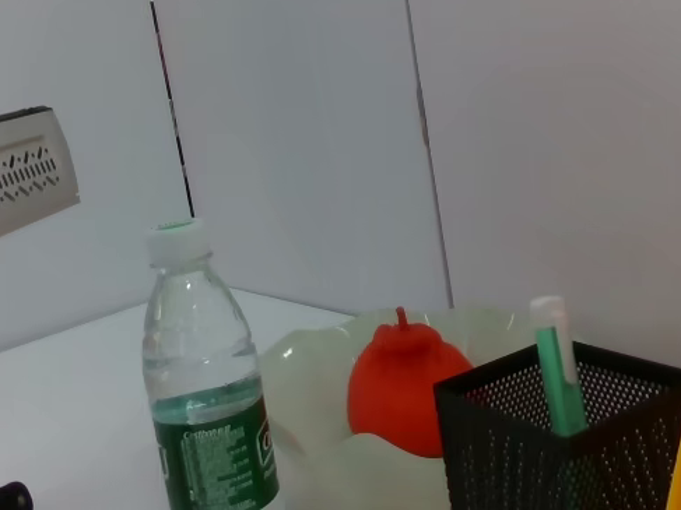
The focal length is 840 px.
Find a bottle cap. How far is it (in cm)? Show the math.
Position in the image: (175, 245)
Edges: (148, 251), (208, 236)
Apparent size = sqrt((208 - 148)^2 + (251 - 236)^2) = 62 px
Real size: about 3.1 cm
Distance = focal length * real size / apparent size = 840 * 3.1 / 62 = 42.0 cm
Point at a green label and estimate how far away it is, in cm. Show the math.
Position in the image: (218, 467)
Edges: (163, 474), (273, 451)
Apparent size = sqrt((273 - 163)^2 + (474 - 451)^2) = 112 px
Real size: about 5.7 cm
Distance = focal length * real size / apparent size = 840 * 5.7 / 112 = 42.8 cm
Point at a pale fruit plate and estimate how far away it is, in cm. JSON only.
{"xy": [333, 468], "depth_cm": 45.4}
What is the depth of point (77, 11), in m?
0.93
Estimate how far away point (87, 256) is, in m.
0.96
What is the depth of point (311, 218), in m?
0.82
